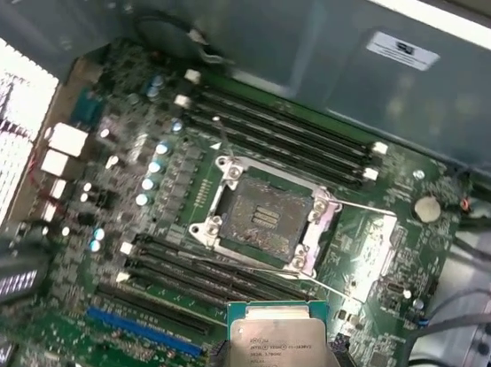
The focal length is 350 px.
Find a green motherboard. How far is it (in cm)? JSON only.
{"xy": [153, 291], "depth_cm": 26.6}
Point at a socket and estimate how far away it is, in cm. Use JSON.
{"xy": [263, 217], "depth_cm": 26.7}
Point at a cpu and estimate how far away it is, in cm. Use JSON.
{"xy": [278, 356], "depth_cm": 15.1}
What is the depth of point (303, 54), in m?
0.198
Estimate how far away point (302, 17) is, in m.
0.165
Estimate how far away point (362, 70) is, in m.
0.192
